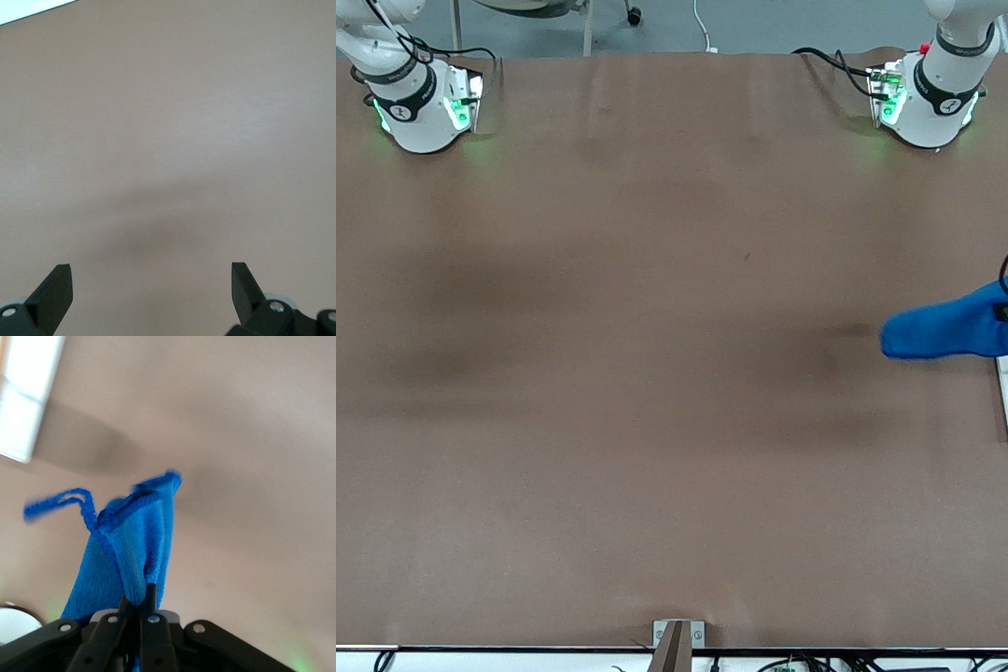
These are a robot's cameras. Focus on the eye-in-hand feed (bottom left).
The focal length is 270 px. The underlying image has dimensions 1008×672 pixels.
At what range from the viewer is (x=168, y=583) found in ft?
2.049

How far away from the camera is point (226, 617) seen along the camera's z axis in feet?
2.300

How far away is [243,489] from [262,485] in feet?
0.118

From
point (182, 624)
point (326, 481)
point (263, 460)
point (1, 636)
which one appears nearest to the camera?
point (263, 460)

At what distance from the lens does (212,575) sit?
0.624m

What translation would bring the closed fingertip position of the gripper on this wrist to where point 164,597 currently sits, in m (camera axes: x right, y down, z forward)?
(0.009, 0.160, 0.486)

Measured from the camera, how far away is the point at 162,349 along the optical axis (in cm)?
39.2

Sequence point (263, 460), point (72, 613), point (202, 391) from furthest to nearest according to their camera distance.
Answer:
1. point (263, 460)
2. point (202, 391)
3. point (72, 613)

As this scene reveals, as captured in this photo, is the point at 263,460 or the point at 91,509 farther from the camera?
the point at 263,460

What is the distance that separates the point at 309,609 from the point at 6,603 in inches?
29.75

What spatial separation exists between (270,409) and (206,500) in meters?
0.188

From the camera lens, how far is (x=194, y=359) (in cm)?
40.2

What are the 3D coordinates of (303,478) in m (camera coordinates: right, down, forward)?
(0.253, -0.048, 0.517)

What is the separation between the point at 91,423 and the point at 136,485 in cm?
25.7

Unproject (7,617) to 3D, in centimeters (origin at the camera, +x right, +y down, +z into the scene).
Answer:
(-37.5, 26.5, 60.9)

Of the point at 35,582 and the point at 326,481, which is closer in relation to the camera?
the point at 326,481

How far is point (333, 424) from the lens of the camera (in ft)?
1.541

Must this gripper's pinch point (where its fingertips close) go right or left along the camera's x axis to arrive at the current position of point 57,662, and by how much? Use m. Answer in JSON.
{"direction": "left", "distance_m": 0.028}

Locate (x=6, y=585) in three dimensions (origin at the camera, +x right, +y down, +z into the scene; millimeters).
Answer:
(-365, 184, 592)

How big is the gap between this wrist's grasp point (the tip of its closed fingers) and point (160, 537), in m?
0.053

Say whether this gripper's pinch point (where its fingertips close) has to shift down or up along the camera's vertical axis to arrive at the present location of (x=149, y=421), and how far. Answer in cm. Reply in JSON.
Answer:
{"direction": "up", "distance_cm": 19.8}

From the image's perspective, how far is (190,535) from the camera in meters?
0.562

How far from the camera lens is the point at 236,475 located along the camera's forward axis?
503 mm

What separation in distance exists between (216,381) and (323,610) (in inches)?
25.33

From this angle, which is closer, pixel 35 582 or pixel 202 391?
pixel 202 391

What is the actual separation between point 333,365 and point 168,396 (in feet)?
0.837

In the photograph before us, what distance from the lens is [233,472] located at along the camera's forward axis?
499mm
